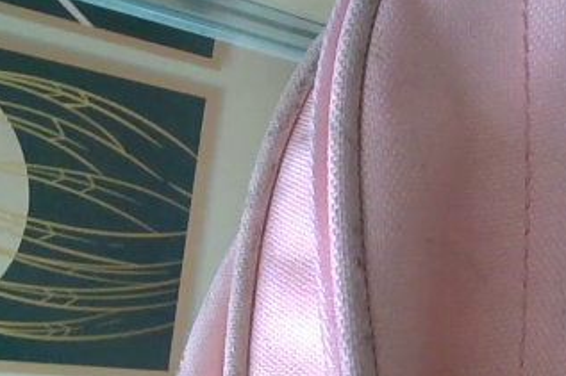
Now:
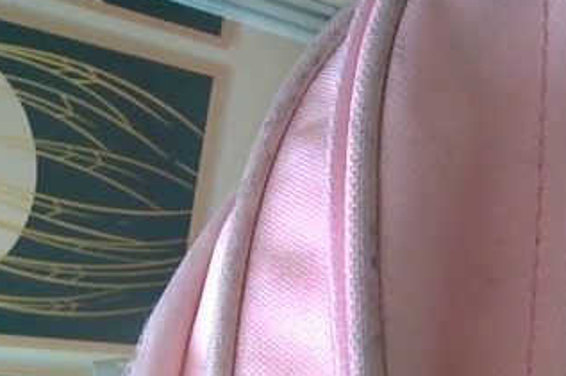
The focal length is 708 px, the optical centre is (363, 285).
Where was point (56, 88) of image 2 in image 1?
[48, 112]
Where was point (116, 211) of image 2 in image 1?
[110, 234]
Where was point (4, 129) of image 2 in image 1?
out of view
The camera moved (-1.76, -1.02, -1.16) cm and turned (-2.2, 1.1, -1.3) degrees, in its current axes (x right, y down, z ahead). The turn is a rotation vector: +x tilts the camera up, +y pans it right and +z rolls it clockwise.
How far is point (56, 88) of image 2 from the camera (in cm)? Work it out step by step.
Same point in image 1: (48, 112)
Lens distortion: small
Corrected for the turn = (48, 112) rotated by (2.2, -1.1, 1.3) degrees = (33, 74)
Shift in x = 33 − 56 = -23 px
Pixels from centre = 33 − 363 = -330 px
Depth = (focal length × move right − pixels from centre × move ahead) ÷ shift = (708 × (-1.76) − (-330) × (-1.16)) ÷ (-23) = (-1246.08 − 382.8) ÷ (-23) = -1628.88 ÷ (-23) = 70.8 cm
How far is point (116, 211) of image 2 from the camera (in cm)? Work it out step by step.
Same point in image 1: (110, 234)
Lens distortion: small
Corrected for the turn = (110, 234) rotated by (2.2, -1.1, 1.3) degrees = (95, 200)
Shift in x = 95 − 116 = -21 px
Pixels from centre = 95 − 363 = -268 px
Depth = (focal length × move right − pixels from centre × move ahead) ÷ shift = (708 × (-1.76) − (-268) × (-1.16)) ÷ (-21) = (-1246.08 − 310.88) ÷ (-21) = -1556.96 ÷ (-21) = 74.1 cm
